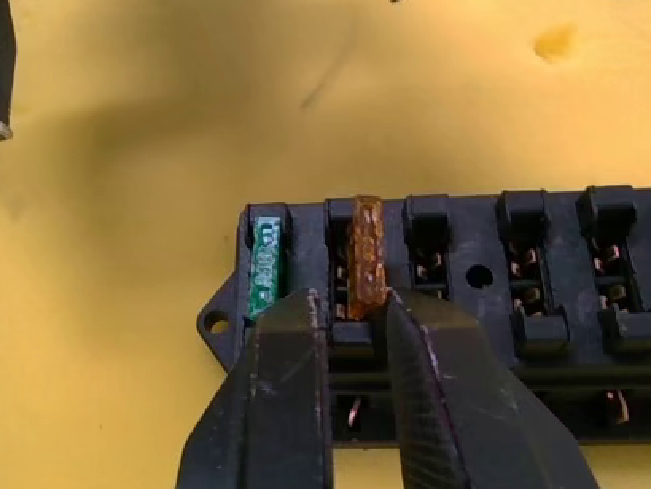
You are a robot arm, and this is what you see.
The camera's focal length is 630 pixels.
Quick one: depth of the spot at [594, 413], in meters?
Roughly 0.118 m from the viewpoint.
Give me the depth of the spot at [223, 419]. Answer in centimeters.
Depth: 6.7 cm.
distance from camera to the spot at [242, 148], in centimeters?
I'd estimate 16.4 cm.
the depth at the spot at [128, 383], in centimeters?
Looks like 13.7 cm.
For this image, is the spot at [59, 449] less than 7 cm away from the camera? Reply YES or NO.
NO.
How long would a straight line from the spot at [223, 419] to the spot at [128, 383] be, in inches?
My estimate is 3.1 in.
